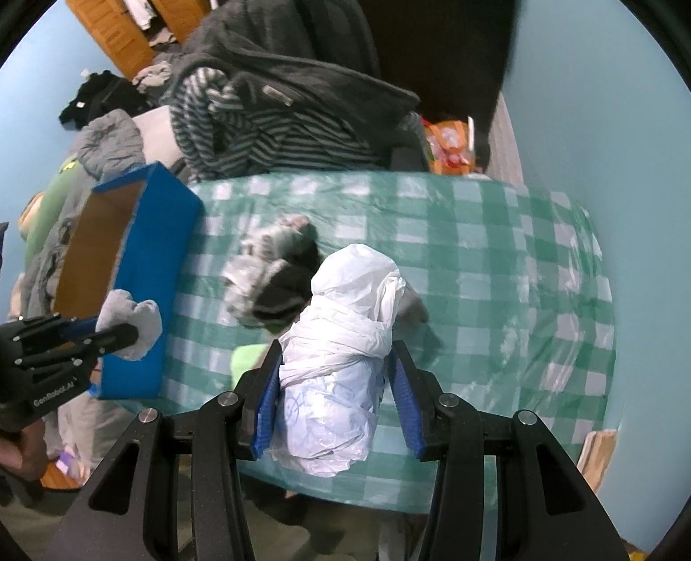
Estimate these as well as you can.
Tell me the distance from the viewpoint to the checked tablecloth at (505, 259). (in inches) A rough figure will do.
11 inches
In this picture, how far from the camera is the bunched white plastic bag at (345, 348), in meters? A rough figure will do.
0.09 meters
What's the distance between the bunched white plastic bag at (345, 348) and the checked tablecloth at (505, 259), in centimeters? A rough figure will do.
26 centimeters
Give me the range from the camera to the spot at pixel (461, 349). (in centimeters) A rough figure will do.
25 centimeters
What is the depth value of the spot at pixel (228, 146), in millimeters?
526 millimeters
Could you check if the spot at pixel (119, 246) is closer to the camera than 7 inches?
no
